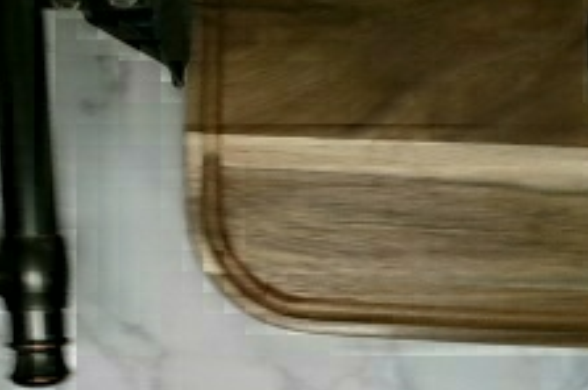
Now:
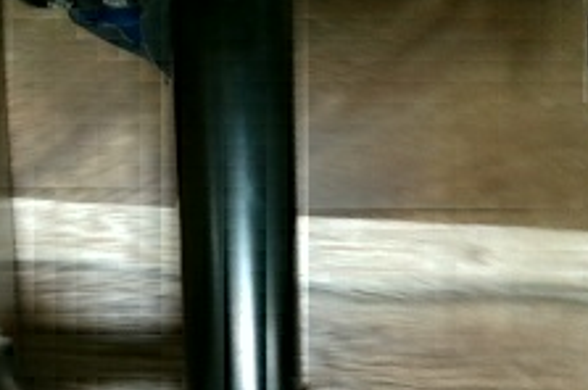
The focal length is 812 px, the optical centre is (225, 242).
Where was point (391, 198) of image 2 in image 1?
[568, 136]
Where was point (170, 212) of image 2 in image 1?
[441, 148]
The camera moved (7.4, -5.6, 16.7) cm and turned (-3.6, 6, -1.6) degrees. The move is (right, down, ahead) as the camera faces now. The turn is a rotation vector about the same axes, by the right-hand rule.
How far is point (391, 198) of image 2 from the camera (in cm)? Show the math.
In image 1: (568, 136)
Lens distortion: small
Without the rotation = (568, 136) rotated by (3.6, -6, 1.6) degrees = (478, 97)
Parallax in y = 97 - 198 = -101 px
Pixels from centre = 97 - 242 = -145 px
Depth = (focal length * move down - pixels from centre * move ahead) / parallax = (812 * (-5.6) - (-145) * 16.7) / (-101) = (-4547.2 - (-2421.5)) / (-101) = -2125.7 / (-101) = 21.0 cm
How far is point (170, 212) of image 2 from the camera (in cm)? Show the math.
In image 1: (441, 148)
Lens distortion: small
Without the rotation = (441, 148) rotated by (3.6, -6, 1.6) degrees = (357, 103)
Parallax in x = 357 - 170 = 187 px
Pixels from centre = 357 - 225 = 132 px
Depth = (focal length * move right - pixels from centre * move ahead) / parallax = (812 * 7.4 - 132 * 16.7) / 187 = (6008.8 - 2204.4) / 187 = 3804.4 / 187 = 20.3 cm
